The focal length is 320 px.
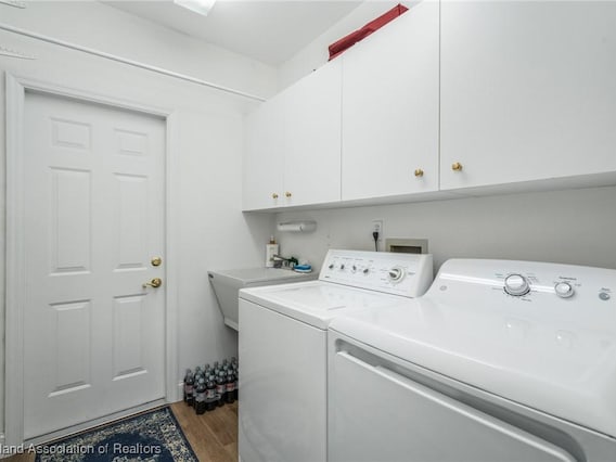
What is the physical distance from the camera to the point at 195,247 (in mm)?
2443

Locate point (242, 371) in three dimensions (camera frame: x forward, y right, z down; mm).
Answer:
(1607, -333, 715)

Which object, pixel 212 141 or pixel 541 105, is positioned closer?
pixel 541 105

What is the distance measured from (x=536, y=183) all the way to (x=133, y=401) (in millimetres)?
2709

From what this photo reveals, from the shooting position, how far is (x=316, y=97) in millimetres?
1837

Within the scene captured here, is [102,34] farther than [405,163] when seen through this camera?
Yes

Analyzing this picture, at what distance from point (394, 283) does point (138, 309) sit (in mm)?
1826

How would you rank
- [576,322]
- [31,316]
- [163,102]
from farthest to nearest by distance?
[163,102]
[31,316]
[576,322]

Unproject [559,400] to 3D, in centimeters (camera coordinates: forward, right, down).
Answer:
(56, 45, 30)

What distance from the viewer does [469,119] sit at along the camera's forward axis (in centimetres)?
113

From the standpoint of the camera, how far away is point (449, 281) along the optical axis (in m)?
1.28

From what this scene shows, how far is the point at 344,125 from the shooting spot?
5.38 feet

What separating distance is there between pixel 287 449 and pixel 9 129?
7.22 feet

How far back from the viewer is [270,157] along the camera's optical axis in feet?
7.44

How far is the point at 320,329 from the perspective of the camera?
3.61 feet

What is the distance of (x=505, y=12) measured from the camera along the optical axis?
1.03 meters

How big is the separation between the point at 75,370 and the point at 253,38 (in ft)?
8.67

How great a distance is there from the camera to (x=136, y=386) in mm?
2262

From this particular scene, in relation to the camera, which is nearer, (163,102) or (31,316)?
(31,316)

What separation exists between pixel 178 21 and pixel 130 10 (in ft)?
0.97

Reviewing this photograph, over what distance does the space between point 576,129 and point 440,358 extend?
30.0 inches

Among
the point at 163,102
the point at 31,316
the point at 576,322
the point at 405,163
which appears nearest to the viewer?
the point at 576,322

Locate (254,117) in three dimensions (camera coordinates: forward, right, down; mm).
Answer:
(2483, -420, -891)
